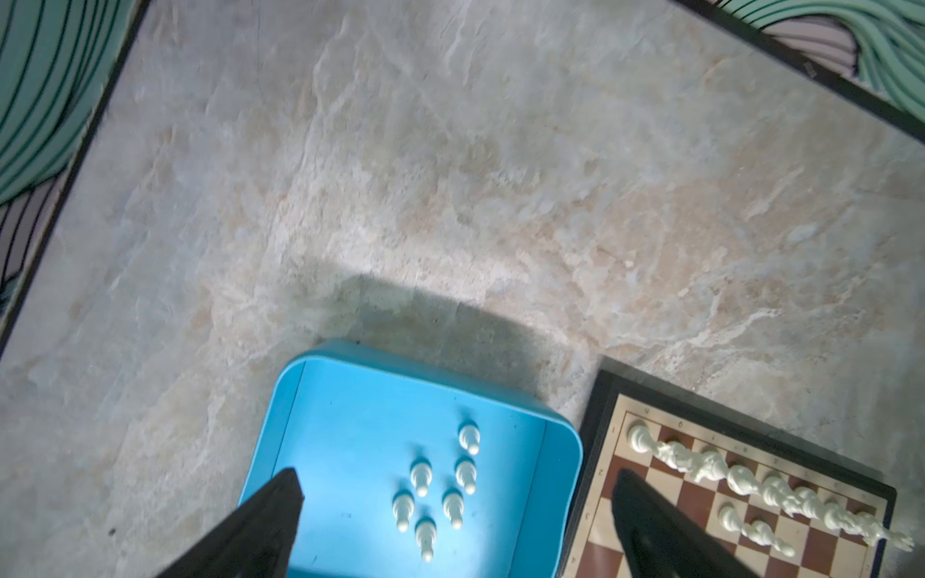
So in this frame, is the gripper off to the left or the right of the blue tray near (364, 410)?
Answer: right
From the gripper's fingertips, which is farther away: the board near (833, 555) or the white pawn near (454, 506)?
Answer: board
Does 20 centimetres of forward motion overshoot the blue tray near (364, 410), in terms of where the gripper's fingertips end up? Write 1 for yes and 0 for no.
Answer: 1
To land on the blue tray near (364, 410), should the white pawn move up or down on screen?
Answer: up
